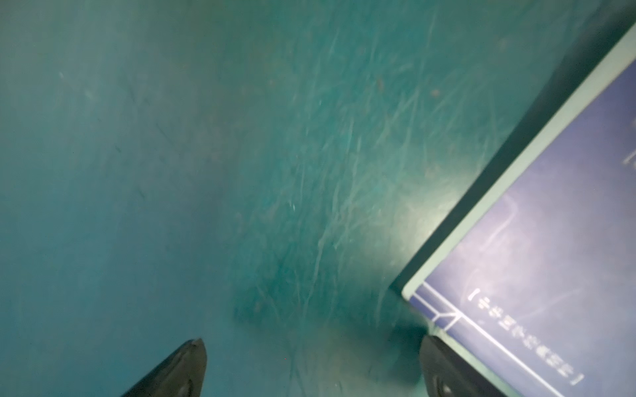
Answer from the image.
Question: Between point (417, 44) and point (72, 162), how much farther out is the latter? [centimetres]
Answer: 3.1

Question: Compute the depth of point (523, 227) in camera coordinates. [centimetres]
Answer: 8.1

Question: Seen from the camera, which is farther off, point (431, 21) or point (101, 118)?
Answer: point (101, 118)

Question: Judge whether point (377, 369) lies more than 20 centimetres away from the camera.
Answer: No

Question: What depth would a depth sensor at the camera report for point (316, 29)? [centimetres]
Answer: 8.7

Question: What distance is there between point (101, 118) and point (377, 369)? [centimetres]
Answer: 17.1

